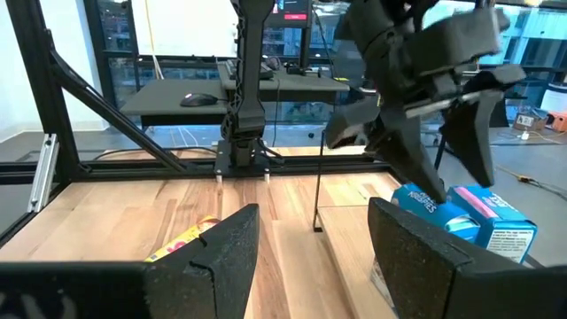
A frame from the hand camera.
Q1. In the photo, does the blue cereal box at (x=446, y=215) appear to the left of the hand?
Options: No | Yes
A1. No

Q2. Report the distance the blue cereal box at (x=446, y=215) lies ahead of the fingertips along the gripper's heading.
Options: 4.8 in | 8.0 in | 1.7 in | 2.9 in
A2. 4.8 in

